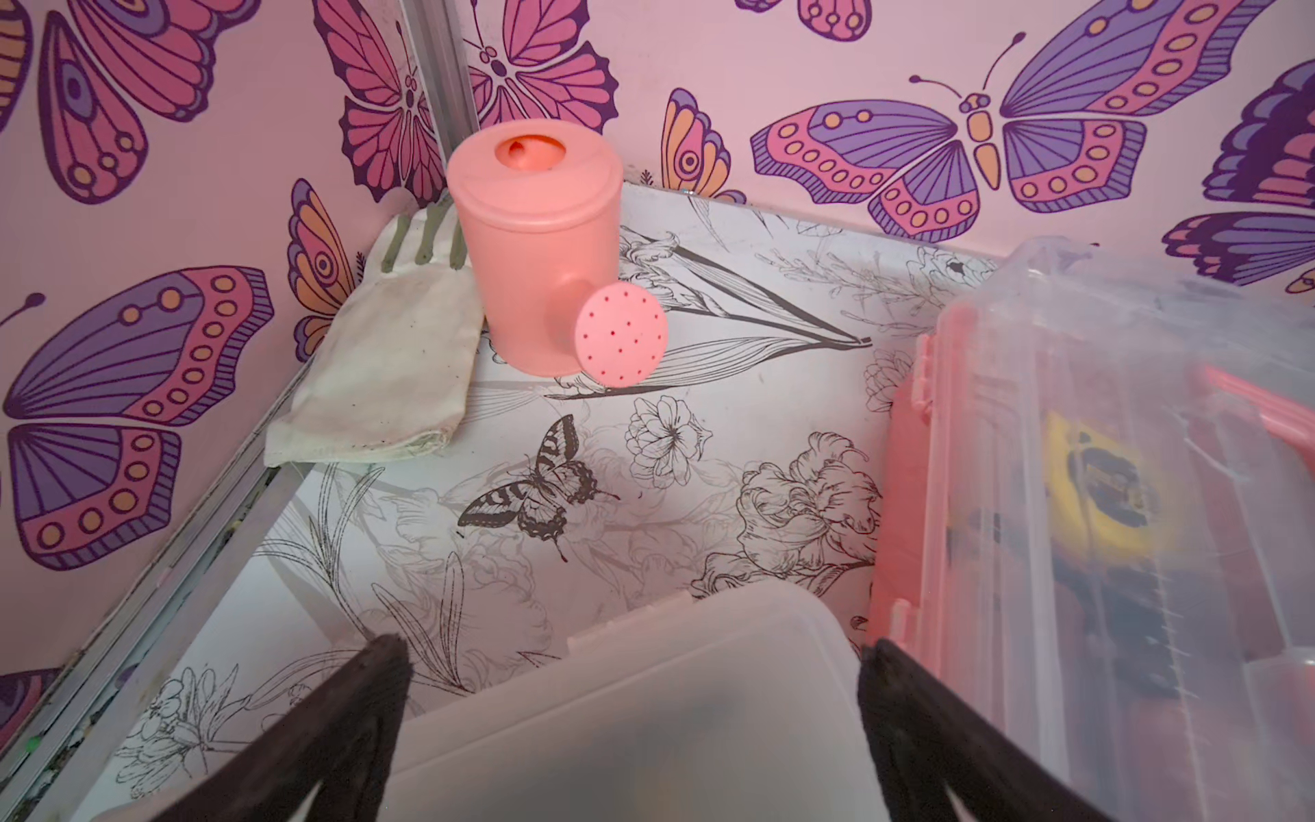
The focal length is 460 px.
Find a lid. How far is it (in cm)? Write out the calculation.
Pixel: (531, 172)
Opposite edges: (448, 175), (622, 175)
Size in the image = 622 - 448 = 174 px
Actual size ≈ 9.2 cm
Distance = focal length × actual size / size in the image = 460 × 9.2 / 174 = 24.3 cm
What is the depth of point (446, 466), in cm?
28.2
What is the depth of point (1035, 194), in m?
0.40
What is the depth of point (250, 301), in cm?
31.3
